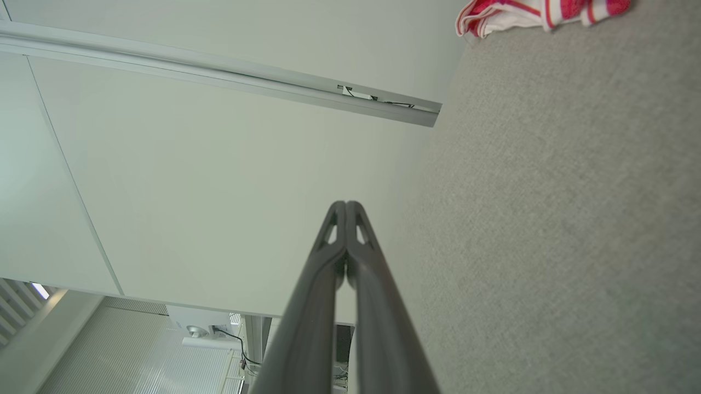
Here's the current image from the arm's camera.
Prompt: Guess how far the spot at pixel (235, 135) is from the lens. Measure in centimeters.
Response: About 70.5 centimeters

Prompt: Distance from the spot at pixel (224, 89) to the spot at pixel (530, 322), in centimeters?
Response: About 70.6 centimeters

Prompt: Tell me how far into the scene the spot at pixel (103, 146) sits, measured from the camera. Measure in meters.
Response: About 0.720 meters

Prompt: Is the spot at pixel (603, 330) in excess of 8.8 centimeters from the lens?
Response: Yes

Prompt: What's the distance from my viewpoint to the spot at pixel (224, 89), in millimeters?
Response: About 634 millimeters

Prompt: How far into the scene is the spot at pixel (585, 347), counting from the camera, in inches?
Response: About 5.1 inches

